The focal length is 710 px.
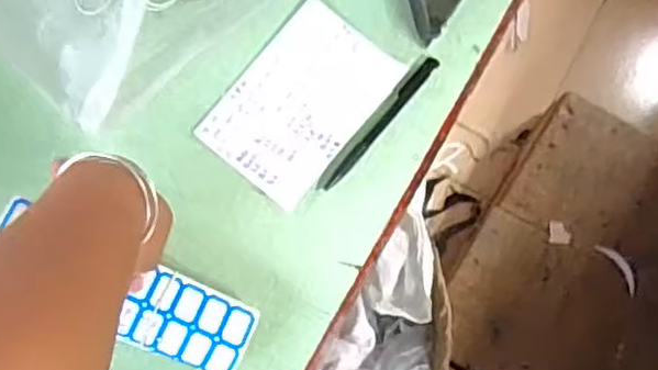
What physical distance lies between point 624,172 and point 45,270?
1.15 meters

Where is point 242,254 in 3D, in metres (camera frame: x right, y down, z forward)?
(-0.070, 0.055, 0.560)

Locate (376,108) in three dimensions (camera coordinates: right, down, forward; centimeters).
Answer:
(3.6, -6.2, 59.1)

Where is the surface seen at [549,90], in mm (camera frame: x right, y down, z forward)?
(416, -180, 1442)

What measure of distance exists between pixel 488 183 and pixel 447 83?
0.79 metres

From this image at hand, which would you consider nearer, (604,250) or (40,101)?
(40,101)

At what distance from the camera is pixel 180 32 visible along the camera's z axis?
0.59m

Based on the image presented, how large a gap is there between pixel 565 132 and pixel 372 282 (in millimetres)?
644

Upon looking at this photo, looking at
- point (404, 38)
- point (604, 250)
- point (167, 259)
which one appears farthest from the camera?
point (604, 250)

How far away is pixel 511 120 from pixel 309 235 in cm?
92.4

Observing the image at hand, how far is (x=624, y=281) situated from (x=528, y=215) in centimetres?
18.5

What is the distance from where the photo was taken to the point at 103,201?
0.35 m

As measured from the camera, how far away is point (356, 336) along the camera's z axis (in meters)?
0.66

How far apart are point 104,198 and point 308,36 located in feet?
0.96

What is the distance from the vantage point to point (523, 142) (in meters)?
1.39

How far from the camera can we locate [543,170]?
4.146ft

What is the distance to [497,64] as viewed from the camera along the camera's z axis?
140.6 cm

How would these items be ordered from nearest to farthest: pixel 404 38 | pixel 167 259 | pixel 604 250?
pixel 167 259
pixel 404 38
pixel 604 250

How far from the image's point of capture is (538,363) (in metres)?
1.20

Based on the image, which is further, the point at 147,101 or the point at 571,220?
the point at 571,220

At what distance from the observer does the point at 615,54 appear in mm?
1472

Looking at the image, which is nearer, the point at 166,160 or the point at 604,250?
the point at 166,160

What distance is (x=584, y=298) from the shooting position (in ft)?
4.02
